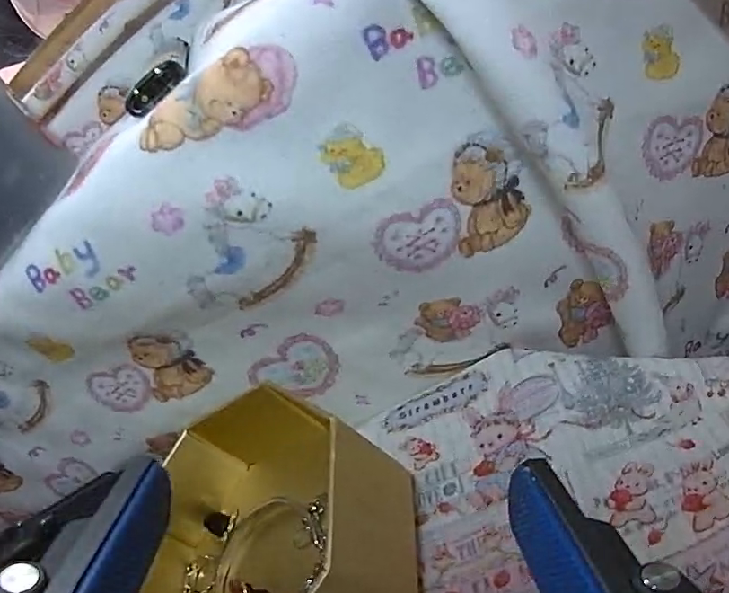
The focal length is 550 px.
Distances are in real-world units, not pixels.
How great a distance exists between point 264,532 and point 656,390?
160 millimetres

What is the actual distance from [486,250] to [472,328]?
3.6 cm

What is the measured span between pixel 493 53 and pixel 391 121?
1.44 inches

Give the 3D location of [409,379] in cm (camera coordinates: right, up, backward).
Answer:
(1.8, -3.3, -21.9)

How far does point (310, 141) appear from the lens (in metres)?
0.150

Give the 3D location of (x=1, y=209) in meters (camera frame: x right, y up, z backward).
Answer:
(-0.137, 0.034, -0.174)

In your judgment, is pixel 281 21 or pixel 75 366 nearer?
pixel 281 21

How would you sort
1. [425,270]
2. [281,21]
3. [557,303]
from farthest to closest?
[557,303] → [425,270] → [281,21]

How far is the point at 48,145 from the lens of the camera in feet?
0.631

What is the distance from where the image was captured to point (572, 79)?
0.143 m

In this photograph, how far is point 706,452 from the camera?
5.77 inches

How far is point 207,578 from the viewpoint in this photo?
20.8 cm

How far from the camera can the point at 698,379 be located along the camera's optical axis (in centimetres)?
16.7

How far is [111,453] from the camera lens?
223 mm

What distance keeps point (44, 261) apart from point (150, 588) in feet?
0.458

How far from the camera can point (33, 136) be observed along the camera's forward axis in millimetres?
185

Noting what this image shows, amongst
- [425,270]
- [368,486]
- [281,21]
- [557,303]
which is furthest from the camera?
[557,303]

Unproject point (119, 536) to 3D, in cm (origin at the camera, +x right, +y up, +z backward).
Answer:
(-4.0, -4.0, -7.8)

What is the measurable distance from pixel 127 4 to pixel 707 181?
0.851ft

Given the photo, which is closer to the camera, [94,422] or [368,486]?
[368,486]

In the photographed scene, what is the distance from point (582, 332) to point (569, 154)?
0.312ft

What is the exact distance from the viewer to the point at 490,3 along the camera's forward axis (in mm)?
124

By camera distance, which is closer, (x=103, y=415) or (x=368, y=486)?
(x=368, y=486)
